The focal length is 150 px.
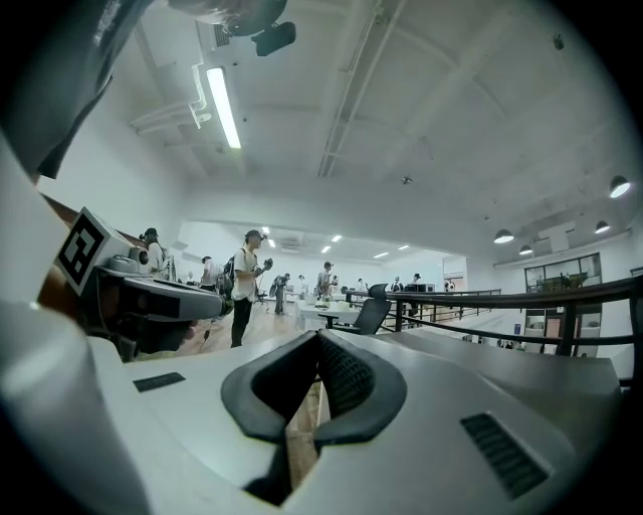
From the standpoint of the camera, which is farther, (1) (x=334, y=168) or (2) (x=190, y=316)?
(1) (x=334, y=168)

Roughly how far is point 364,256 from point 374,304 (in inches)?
136.74

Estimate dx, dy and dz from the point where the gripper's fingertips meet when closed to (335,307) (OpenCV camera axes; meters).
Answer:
(0.206, 0.710, 2.031)

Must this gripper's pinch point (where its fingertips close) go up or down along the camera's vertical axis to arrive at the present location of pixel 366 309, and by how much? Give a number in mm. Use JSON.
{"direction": "down", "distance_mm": 574}

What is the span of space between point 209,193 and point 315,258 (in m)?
3.462

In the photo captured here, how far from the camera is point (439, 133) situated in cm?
172.6

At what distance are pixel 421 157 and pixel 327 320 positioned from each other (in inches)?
130.65

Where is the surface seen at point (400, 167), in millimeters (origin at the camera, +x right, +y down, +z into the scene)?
(1651, -1831, 2709)

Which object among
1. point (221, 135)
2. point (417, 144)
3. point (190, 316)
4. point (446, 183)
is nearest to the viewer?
point (190, 316)

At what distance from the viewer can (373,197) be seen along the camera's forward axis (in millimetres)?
3218

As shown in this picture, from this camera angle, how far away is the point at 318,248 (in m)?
4.759

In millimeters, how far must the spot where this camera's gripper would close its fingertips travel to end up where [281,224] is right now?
2896

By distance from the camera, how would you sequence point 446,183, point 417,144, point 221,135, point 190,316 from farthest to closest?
point 446,183
point 417,144
point 221,135
point 190,316

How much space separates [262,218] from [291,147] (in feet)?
4.698

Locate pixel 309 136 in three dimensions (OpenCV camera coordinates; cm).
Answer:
(-18.9, -195.9, 212.8)

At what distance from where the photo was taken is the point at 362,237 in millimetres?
3097

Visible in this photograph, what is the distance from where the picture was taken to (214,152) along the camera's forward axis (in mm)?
2154

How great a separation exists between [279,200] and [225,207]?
110.1 cm

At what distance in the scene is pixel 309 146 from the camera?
234.0 centimetres

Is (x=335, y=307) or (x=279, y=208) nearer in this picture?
(x=335, y=307)

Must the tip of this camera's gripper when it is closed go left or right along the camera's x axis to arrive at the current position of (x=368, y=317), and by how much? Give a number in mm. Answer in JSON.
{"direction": "right", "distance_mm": 507}

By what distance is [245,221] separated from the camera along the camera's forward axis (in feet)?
8.880

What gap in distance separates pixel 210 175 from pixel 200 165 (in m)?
0.390

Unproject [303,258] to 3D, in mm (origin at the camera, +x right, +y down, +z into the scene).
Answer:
(-568, 98, 4888)

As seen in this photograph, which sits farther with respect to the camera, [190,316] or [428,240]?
[428,240]

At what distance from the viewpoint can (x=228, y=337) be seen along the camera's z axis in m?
2.272

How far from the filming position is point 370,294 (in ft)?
5.580
